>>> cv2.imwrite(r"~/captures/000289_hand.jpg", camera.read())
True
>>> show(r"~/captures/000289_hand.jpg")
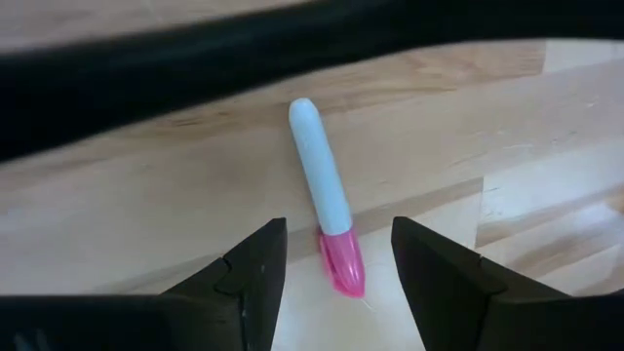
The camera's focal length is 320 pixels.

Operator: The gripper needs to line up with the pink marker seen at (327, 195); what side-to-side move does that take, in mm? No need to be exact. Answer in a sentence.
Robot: I'd say 5 mm to the left.
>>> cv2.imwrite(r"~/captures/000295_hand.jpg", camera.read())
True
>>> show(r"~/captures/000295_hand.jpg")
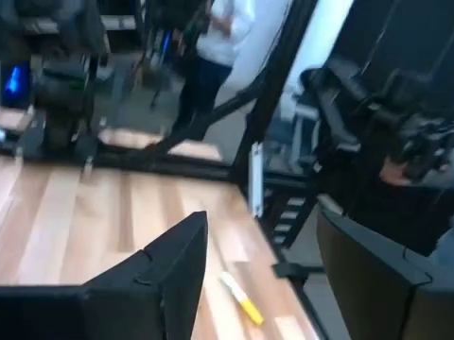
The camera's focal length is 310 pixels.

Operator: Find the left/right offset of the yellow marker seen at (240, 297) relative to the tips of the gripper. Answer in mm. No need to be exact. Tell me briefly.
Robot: 7 mm to the left, more or less.
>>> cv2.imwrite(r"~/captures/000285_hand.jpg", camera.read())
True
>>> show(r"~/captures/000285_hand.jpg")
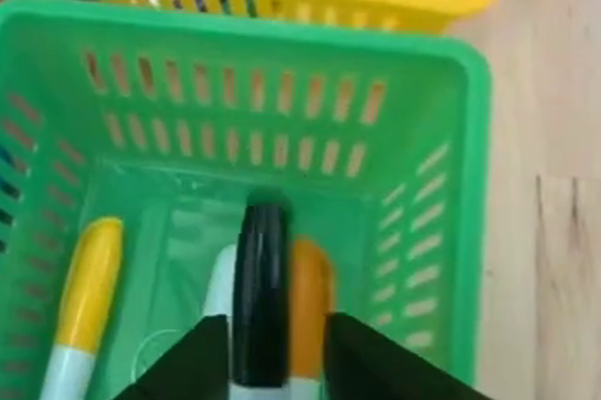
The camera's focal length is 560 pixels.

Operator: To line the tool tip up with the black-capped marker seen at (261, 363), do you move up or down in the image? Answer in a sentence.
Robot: Camera frame says down.
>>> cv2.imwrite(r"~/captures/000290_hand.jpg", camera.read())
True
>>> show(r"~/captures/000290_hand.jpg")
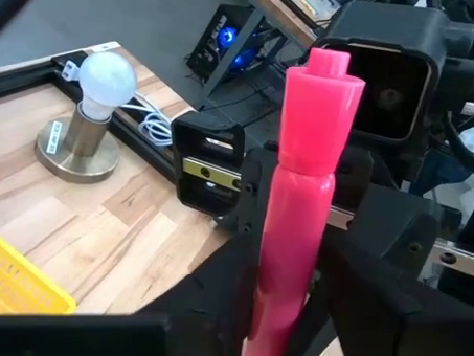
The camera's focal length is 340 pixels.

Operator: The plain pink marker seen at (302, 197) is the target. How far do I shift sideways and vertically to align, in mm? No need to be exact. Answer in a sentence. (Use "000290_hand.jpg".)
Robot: Go 1 mm to the right and 24 mm up.
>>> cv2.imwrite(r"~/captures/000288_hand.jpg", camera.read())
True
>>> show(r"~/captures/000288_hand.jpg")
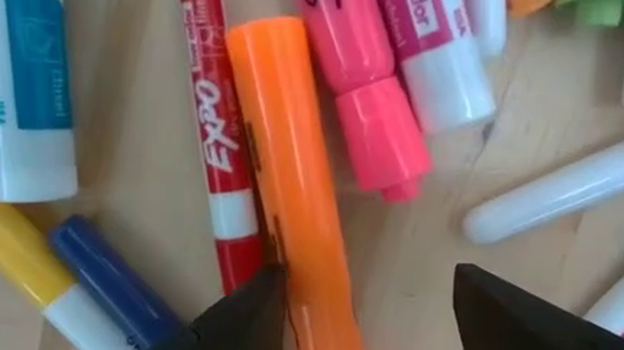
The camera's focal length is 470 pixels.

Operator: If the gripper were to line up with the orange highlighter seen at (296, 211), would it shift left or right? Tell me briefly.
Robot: Left for the orange highlighter seen at (296, 211).
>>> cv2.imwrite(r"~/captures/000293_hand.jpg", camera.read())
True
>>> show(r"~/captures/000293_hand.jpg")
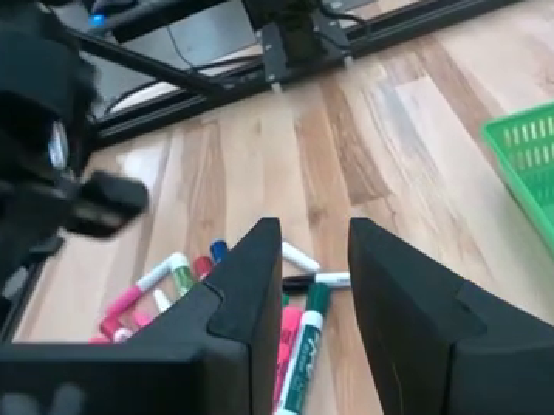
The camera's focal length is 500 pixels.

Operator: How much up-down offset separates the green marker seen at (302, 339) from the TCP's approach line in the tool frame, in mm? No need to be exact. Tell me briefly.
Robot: 204 mm down in the wrist view.
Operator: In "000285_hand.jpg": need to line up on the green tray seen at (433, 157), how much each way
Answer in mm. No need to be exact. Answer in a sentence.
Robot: Move the gripper 36 mm to the right and 31 mm up.
